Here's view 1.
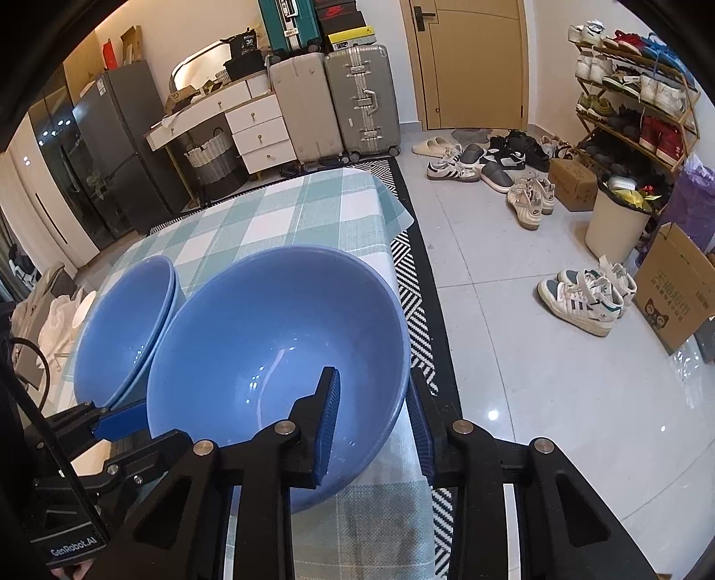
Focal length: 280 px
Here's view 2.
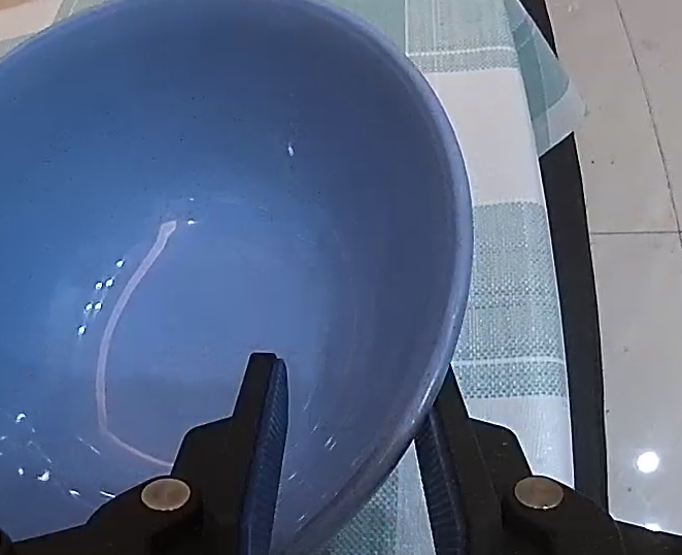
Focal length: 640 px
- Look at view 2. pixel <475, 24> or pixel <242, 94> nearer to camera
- pixel <242, 94>
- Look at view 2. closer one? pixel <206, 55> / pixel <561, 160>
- pixel <206, 55>
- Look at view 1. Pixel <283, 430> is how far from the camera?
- 7.6 cm
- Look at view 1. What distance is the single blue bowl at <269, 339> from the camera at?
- 20.1 cm
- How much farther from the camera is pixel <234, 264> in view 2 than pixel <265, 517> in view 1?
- 15.2 cm
